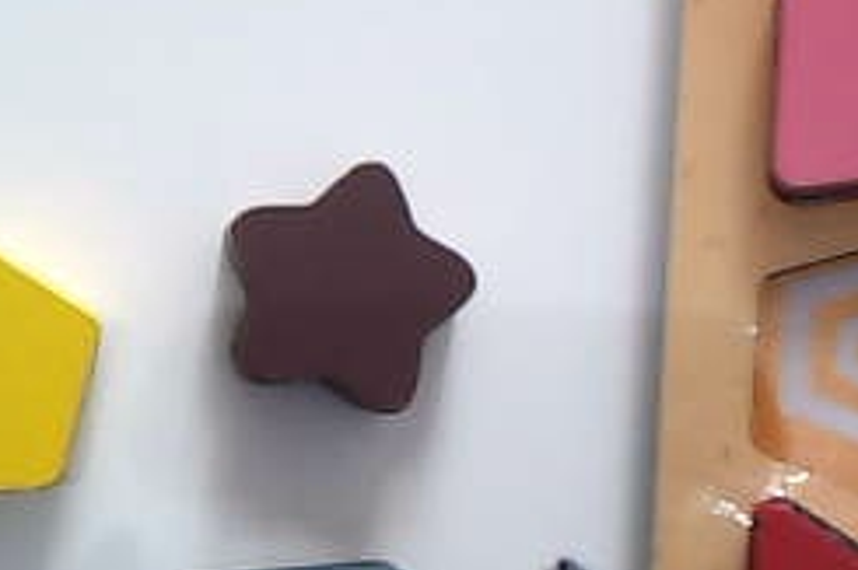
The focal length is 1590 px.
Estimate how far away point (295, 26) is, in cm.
22.3
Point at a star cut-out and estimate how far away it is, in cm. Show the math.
Pixel: (348, 285)
Endpoints: (227, 249), (458, 308)
Size in the image = sqrt((458 - 227)^2 + (308 - 249)^2) = 238 px
Real size: about 3.2 cm
Distance = focal length * real size / size in the image = 1590 * 3.2 / 238 = 21.4 cm
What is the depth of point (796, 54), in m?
0.21
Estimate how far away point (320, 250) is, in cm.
21.1
